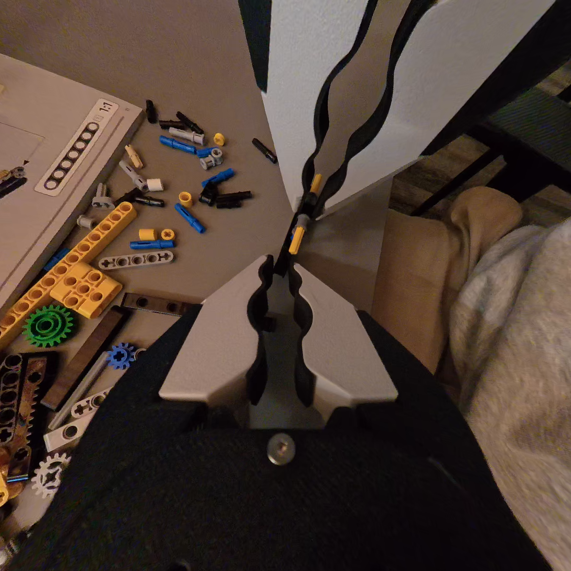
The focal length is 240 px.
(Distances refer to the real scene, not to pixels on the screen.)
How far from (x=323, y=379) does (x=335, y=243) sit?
0.124 metres

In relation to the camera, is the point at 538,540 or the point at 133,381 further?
the point at 538,540

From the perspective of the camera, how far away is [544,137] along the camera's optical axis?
9.55 inches

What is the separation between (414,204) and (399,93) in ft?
4.064

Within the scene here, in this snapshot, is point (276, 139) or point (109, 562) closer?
point (109, 562)

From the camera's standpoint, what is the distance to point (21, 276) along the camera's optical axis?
0.123 metres

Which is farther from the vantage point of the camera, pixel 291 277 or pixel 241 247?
pixel 241 247

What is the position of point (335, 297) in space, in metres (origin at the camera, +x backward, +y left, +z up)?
(-0.102, -0.021, -0.005)

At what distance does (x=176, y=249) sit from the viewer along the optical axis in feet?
0.496

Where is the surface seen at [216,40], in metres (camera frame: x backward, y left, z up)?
(-0.203, 0.059, 0.208)

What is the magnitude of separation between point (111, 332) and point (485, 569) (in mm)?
154

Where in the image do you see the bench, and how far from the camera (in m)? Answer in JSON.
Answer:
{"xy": [185, 46], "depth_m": 0.195}

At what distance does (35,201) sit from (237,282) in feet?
0.433

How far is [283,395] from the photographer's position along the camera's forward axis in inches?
5.55

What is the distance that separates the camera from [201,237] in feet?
0.513

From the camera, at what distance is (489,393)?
5.30 inches

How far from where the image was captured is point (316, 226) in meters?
0.175

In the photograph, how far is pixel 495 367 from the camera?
136 mm
